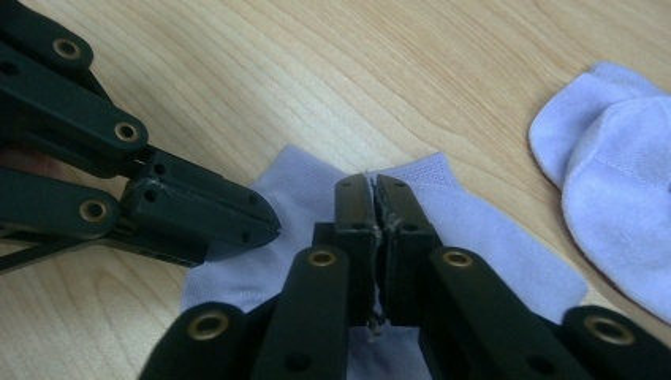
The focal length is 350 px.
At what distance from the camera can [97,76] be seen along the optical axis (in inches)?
5.64

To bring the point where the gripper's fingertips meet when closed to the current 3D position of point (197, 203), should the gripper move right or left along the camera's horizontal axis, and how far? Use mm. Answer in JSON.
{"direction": "left", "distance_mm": 44}

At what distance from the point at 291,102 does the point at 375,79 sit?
3.8cm

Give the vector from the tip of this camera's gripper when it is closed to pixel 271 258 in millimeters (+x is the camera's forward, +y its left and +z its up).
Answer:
(-12, 27, -14)

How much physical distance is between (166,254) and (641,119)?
0.162 metres

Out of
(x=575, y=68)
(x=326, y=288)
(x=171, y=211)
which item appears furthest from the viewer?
(x=575, y=68)

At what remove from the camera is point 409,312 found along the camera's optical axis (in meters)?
0.076

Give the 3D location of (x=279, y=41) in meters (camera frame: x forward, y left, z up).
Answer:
(0.154, 0.025, 0.066)

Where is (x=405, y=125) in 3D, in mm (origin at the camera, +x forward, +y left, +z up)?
(140, -29, 26)

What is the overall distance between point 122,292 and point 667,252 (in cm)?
17.9

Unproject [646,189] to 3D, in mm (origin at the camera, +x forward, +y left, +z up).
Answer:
(120, -109, 0)

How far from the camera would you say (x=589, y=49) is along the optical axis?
0.524ft

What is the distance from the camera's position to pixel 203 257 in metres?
0.092

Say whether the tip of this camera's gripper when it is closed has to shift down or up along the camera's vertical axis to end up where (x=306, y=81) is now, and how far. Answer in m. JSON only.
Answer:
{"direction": "up", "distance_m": 0.053}

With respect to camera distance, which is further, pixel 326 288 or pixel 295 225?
pixel 295 225

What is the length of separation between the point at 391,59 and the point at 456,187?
0.065 m

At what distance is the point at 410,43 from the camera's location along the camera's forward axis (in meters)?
0.157

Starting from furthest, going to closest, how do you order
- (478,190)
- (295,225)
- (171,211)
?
(478,190), (295,225), (171,211)

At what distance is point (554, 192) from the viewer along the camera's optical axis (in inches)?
5.15

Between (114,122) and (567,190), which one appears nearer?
(114,122)

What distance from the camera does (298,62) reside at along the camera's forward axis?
0.493ft

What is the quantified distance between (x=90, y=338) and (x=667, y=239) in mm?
188

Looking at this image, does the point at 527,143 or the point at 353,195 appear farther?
the point at 527,143

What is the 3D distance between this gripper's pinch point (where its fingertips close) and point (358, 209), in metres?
0.031

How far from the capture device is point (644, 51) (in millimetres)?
161

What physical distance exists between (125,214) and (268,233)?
0.037 meters

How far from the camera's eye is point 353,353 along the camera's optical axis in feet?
0.341
